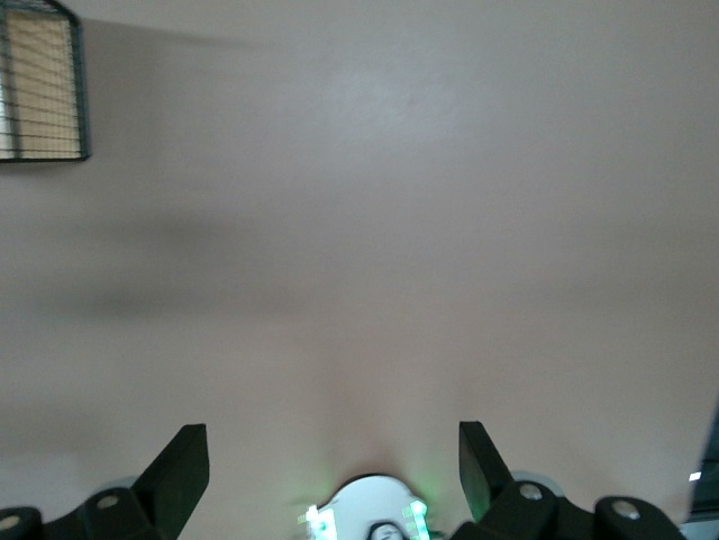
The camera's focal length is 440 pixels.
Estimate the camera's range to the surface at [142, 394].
62 centimetres
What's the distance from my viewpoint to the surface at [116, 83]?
51 centimetres
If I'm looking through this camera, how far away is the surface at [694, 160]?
67 centimetres
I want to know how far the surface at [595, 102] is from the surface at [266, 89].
46 centimetres
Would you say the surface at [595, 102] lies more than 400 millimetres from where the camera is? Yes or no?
yes
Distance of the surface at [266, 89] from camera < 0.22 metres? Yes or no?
no
